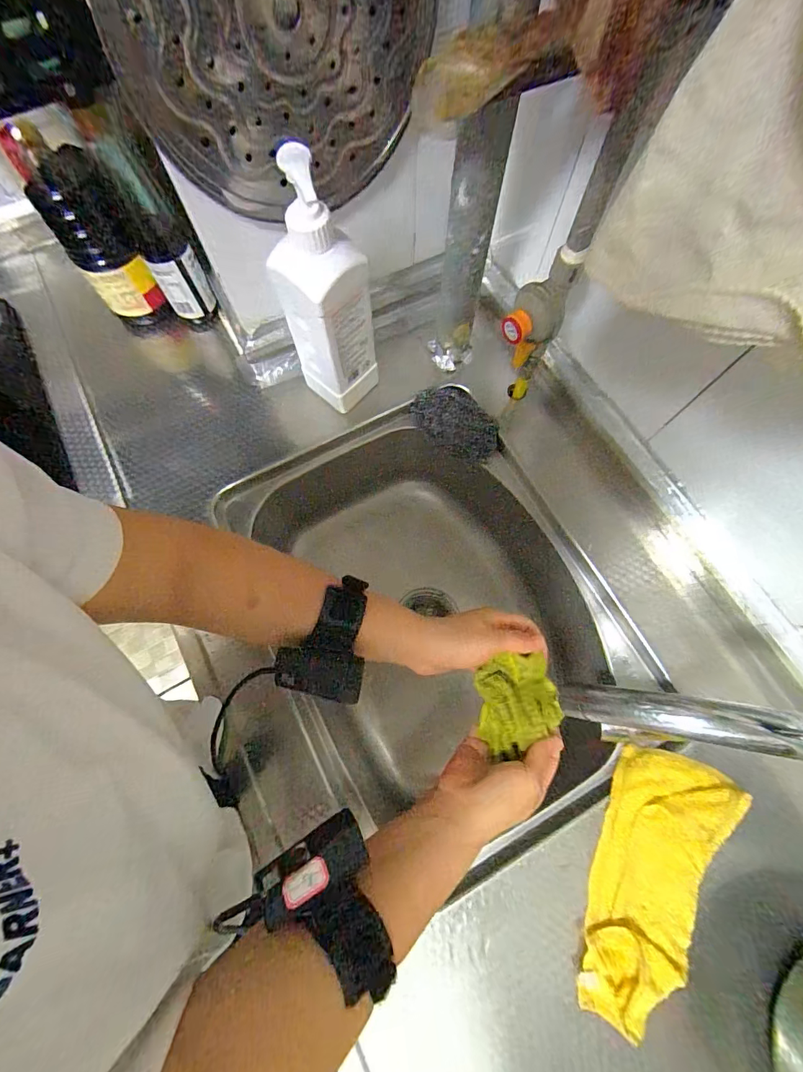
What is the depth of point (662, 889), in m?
0.402
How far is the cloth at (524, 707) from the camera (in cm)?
38.1
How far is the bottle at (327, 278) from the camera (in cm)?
46.6
